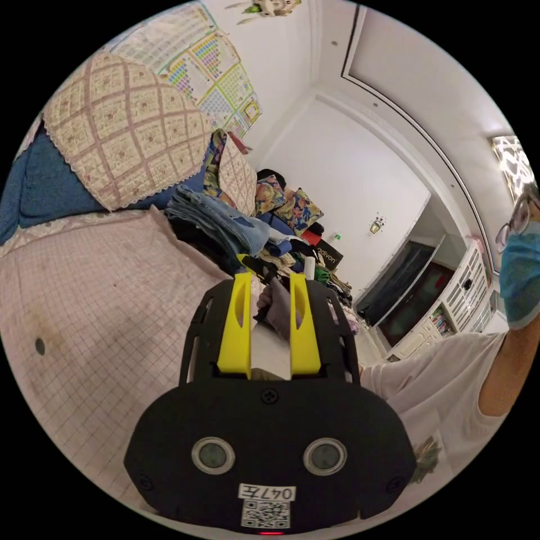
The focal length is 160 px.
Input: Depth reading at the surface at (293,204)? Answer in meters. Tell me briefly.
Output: Depth: 2.07 meters.
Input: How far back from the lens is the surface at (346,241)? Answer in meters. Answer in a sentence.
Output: I'd say 2.53 meters.
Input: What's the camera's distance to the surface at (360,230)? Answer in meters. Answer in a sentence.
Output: Its depth is about 2.40 meters.
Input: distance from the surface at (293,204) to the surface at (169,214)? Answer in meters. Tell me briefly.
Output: Roughly 1.83 meters.
